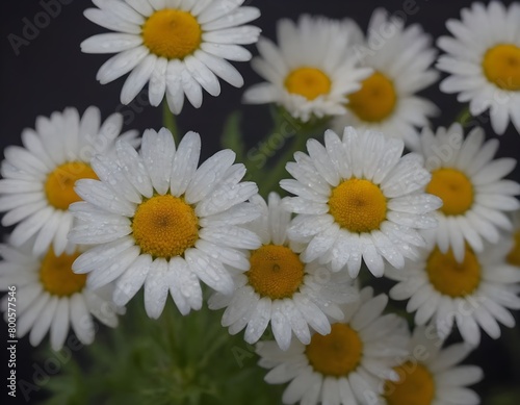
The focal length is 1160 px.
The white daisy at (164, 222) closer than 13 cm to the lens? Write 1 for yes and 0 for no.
0
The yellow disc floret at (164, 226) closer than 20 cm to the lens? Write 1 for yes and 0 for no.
0
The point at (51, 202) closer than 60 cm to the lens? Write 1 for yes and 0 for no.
1
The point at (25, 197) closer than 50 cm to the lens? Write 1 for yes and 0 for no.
1
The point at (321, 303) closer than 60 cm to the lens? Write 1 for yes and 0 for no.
1
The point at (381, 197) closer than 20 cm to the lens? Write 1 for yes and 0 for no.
0
